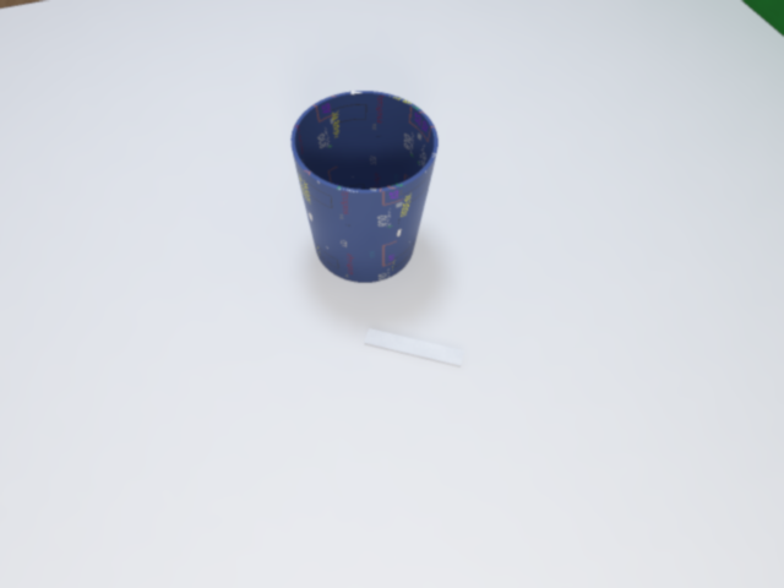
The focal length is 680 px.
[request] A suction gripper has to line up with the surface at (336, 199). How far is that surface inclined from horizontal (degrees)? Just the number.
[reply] 86
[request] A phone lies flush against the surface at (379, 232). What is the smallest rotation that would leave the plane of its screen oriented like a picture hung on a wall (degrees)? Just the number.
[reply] 5
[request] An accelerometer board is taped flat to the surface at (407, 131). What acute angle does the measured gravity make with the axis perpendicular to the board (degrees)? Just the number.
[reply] 85
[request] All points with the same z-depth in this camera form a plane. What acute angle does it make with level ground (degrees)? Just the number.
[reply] 35
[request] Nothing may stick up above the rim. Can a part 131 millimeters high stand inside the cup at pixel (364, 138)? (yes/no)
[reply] no
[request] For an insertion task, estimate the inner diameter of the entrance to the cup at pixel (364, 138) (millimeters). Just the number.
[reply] 81
